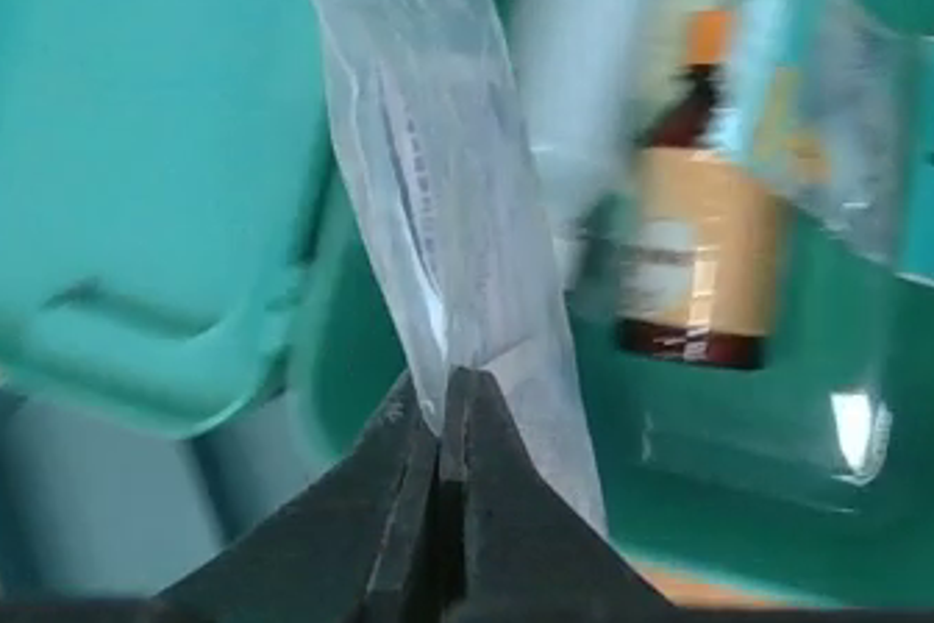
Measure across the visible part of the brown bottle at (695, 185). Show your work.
Physical size ≈ 3.7 cm
Opposite edges: (640, 178), (773, 195)
Apparent size = √((773 - 640)² + (195 - 178)²) = 134 px
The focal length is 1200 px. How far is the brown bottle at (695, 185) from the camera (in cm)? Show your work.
Depth = focal length × physical size / apparent size = 1200 × 3.7 / 134 = 33.1 cm
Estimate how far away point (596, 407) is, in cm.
37.2
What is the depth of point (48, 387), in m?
0.298
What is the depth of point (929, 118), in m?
0.356
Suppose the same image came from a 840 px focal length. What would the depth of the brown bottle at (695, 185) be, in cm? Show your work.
Depth = focal length × physical size / apparent size = 840 × 3.7 / 134 = 23.2 cm
